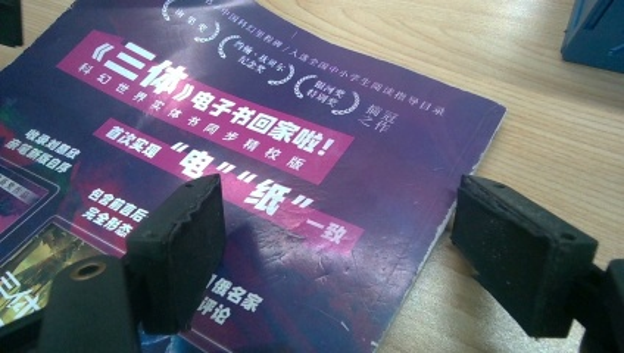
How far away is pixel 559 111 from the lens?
0.406 feet

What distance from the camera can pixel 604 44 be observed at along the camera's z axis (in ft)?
0.411

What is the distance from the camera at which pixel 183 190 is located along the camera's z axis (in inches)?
3.21

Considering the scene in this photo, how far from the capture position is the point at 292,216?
104 mm

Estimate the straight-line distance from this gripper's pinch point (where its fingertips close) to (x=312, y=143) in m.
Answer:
0.021

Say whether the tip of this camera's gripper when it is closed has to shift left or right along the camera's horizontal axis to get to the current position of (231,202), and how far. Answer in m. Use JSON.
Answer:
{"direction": "left", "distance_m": 0.036}

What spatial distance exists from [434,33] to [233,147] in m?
0.113

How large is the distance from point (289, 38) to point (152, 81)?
0.208 ft

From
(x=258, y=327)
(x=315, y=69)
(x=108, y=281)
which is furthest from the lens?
(x=315, y=69)

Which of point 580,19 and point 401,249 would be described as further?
point 580,19

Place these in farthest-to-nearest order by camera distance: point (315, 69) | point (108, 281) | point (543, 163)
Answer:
point (315, 69) > point (543, 163) > point (108, 281)

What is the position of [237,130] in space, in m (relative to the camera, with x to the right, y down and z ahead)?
(-0.029, -0.018, 0.125)

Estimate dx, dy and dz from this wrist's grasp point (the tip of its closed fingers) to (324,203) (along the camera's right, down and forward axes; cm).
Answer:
(-0.5, 0.2, -0.7)

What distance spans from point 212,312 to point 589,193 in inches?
4.95

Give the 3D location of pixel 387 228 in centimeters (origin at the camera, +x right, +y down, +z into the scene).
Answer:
(2.3, 1.6, 9.8)

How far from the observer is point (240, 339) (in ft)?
0.284

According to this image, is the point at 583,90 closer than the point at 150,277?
No

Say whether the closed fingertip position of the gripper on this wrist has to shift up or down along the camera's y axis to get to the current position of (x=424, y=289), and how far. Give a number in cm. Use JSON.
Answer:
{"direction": "down", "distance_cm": 2.8}

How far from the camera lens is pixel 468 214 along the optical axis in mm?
81

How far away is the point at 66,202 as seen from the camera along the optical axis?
11.5 centimetres

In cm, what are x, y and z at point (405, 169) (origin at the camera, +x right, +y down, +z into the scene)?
(3.2, -0.2, 10.8)

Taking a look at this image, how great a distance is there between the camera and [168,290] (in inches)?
2.44

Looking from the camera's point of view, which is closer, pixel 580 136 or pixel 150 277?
pixel 150 277

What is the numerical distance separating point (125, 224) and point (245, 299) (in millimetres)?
50

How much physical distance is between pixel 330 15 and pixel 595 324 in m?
0.167

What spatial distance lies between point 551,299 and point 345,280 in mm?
48

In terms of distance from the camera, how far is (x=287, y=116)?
0.125 metres
